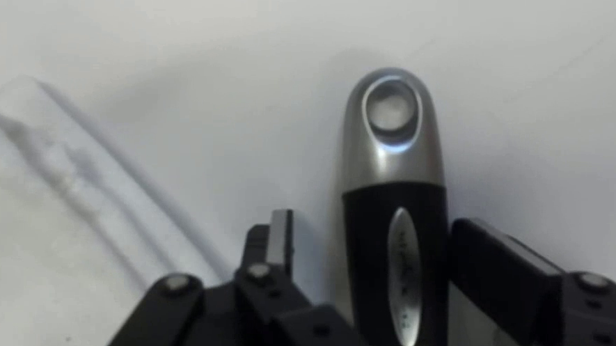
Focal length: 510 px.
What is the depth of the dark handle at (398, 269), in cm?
14.9
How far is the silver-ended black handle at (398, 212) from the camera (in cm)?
15.1
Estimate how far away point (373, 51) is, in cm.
16.4
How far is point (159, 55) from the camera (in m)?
0.171
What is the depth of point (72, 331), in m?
0.160
